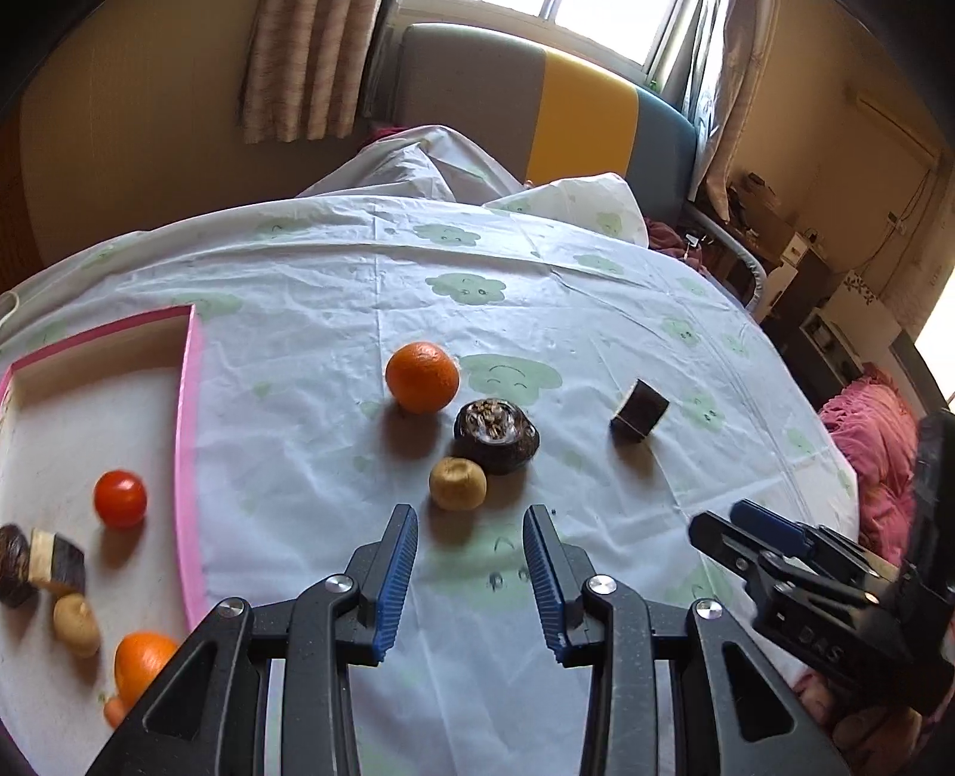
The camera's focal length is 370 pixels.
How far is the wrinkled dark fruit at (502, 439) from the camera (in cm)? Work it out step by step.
Actual span ≈ 4.3 cm
Edge pixels: (457, 415), (532, 456)
Span in the image = sqrt((532 - 457)^2 + (456 - 415)^2) = 85 px
Depth = focal length * actual span / span in the image = 370 * 4.3 / 85 = 18.7 cm
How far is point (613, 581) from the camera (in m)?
0.07
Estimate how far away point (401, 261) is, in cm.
28.7
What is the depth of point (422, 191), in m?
0.47
